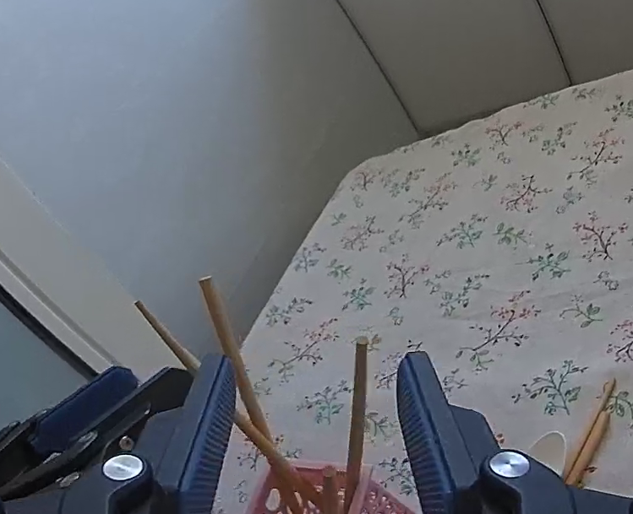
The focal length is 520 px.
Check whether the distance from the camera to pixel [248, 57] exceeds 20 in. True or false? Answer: true
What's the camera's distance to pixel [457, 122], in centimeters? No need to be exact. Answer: 118 cm
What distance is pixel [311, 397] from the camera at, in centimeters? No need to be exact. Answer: 47 cm
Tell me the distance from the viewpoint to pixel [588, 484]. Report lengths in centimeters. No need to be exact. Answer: 28 cm
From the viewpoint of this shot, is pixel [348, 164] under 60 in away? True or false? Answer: true
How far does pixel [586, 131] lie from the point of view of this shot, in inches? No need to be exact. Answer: 20 in
